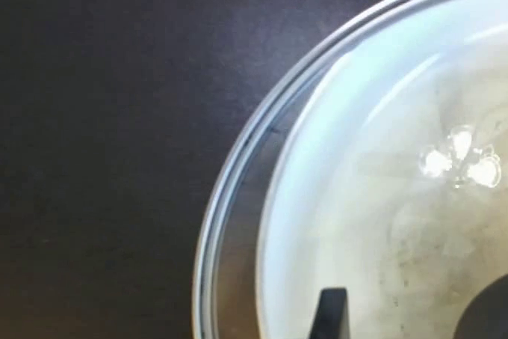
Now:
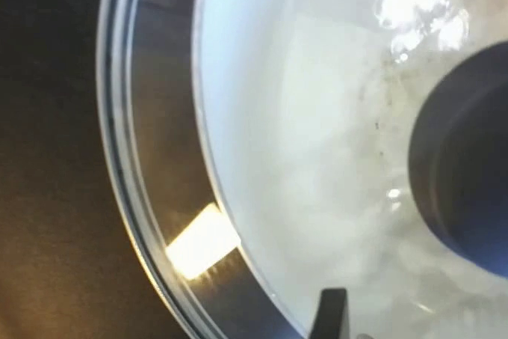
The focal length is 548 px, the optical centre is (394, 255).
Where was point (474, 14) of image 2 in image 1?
[469, 211]
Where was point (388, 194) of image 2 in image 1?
out of view
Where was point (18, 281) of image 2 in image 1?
out of view
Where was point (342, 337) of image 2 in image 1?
on the gripper
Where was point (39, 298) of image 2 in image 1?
out of view
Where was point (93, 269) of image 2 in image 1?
out of view
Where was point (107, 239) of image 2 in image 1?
out of view
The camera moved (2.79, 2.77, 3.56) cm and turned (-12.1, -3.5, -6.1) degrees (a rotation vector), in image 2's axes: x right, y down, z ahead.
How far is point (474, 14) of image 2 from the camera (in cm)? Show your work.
Same point in image 1: (469, 211)
Lens distortion: small
With the camera's turn undone = (469, 211) rotated by (12.1, 3.5, 6.1) degrees = (518, 100)
Shift in y = 100 − 14 = 86 px
Pixels from centre = 100 − 255 = -155 px
Depth = (focal length × move down − pixels from centre × move ahead) ÷ shift = (548 × 2.77 − (-155) × 3.56) ÷ 86 = (1517.96 − (-551.8)) ÷ 86 = 2069.76 ÷ 86 = 24.1 cm
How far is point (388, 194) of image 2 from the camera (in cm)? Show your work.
Same point in image 1: out of view, so can't triangulate
Estimated depth ≈ 27.3 cm
